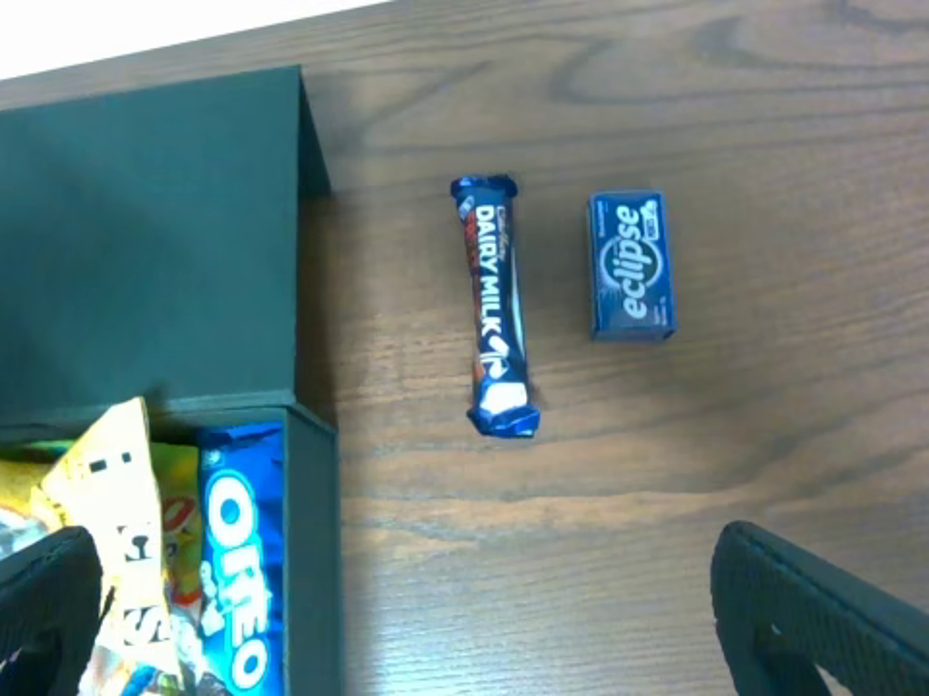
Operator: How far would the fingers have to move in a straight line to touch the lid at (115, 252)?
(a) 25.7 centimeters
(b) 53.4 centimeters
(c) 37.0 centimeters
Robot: a
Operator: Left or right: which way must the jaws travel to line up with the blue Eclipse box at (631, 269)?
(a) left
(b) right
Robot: b
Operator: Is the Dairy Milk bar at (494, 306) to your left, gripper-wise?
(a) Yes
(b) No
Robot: b
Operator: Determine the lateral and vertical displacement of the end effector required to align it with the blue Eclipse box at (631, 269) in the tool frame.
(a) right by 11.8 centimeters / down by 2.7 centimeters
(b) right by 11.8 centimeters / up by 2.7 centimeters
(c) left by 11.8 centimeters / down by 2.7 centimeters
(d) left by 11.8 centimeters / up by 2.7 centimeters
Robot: a
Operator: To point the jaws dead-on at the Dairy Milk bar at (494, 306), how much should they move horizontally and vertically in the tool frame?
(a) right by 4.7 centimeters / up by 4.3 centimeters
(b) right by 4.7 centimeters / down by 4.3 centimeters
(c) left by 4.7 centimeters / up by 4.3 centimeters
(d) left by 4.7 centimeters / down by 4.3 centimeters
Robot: b
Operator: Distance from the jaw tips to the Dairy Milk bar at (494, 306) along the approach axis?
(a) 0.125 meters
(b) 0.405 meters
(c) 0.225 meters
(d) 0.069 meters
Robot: c
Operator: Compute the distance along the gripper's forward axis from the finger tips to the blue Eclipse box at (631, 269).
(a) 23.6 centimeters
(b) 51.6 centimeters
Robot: a
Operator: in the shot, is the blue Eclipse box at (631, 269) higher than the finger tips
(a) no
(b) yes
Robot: b
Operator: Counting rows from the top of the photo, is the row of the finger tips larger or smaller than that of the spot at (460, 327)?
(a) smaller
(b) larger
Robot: b
